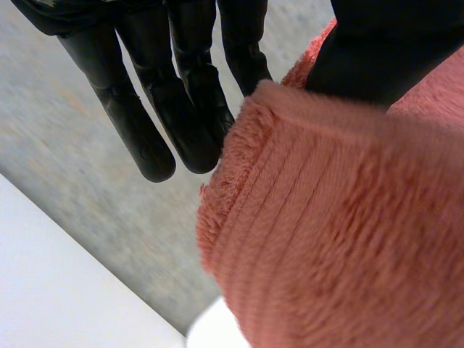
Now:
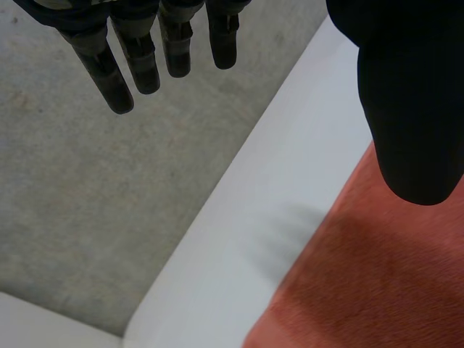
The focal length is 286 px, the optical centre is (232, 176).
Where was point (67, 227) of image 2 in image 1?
[168, 236]
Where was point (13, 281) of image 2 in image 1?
[120, 267]
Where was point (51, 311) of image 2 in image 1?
[139, 298]
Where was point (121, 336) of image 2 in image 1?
[183, 334]
